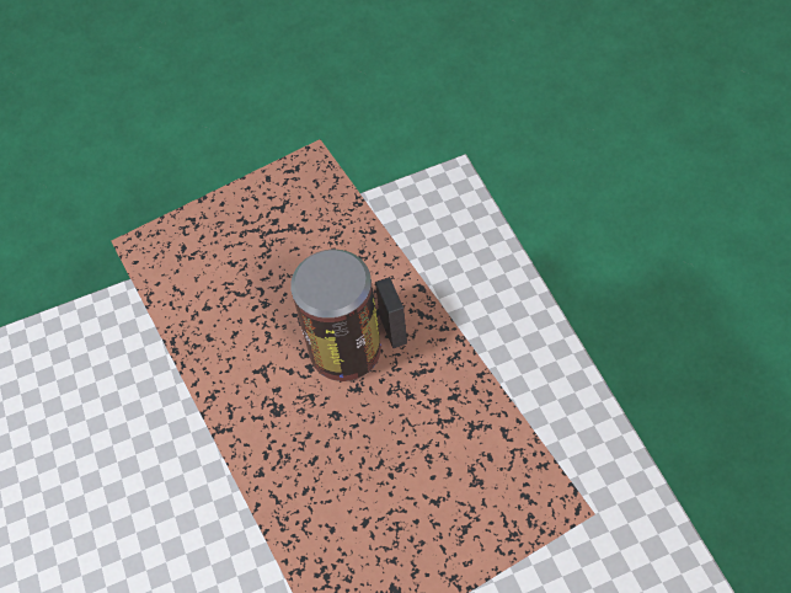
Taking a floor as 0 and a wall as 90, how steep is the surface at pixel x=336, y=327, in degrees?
about 90°

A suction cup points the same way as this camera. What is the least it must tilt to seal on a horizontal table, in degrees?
about 32°

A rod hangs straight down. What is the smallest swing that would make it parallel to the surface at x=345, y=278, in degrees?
about 90°

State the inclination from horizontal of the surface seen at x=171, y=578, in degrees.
about 0°

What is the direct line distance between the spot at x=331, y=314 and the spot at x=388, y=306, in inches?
about 3 inches

